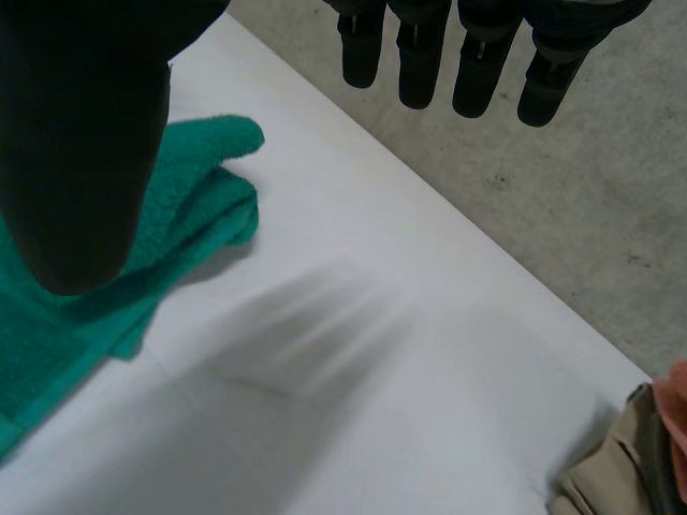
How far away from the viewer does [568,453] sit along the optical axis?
341mm

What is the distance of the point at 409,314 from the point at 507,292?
21.6 cm

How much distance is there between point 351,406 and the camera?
26.2 centimetres

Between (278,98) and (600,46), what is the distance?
0.420m

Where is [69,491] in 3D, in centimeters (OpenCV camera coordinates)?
(-10.4, 9.1, 16.1)

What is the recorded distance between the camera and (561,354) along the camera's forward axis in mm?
473

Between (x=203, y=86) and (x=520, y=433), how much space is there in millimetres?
476

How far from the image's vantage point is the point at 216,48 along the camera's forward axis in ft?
2.005

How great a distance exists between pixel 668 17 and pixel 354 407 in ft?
1.868

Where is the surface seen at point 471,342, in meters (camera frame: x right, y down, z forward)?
(0.121, 0.081, 0.387)

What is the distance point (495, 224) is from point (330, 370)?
0.460m

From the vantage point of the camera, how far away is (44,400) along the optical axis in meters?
0.178

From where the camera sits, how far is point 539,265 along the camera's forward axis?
2.053 feet

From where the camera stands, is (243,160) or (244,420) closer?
(244,420)

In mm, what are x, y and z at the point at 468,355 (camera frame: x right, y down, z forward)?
(113, 89, 370)

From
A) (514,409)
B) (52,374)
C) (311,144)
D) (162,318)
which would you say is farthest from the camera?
(311,144)

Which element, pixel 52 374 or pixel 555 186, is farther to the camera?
pixel 555 186

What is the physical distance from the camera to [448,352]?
357 mm

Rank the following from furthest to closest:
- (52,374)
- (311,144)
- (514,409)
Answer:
(311,144), (514,409), (52,374)

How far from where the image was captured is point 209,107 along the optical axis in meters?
0.455

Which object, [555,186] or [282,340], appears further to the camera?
[555,186]

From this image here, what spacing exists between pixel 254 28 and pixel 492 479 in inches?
31.73

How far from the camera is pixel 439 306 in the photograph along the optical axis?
15.98 inches
